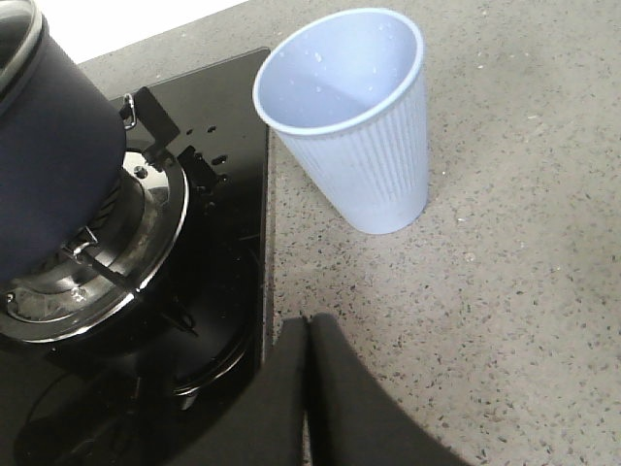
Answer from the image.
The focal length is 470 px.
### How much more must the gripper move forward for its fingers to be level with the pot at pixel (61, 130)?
6.4 inches

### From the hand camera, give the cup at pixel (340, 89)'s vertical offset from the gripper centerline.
1.8 inches up

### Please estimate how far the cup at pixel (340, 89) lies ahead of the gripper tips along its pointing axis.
7.3 inches

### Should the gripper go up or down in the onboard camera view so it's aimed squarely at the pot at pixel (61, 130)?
Up

